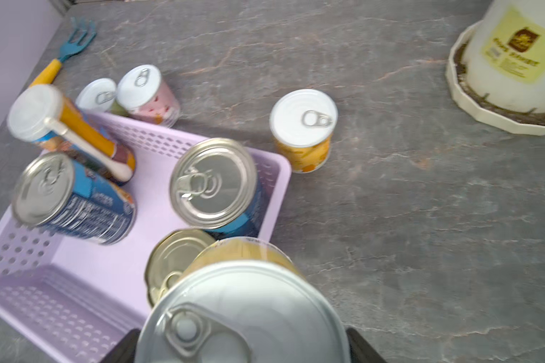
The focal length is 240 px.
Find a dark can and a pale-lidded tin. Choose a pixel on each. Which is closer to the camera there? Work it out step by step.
Dark can: at (67, 200), depth ≈ 25.2 cm
Pale-lidded tin: at (219, 200), depth ≈ 21.3 cm
Comparison: 21.3 < 25.2
Closer: pale-lidded tin
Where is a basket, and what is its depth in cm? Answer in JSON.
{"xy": [62, 286], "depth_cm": 35.1}
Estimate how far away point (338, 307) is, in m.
0.26
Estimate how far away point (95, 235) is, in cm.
30.7
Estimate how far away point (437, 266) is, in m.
0.26
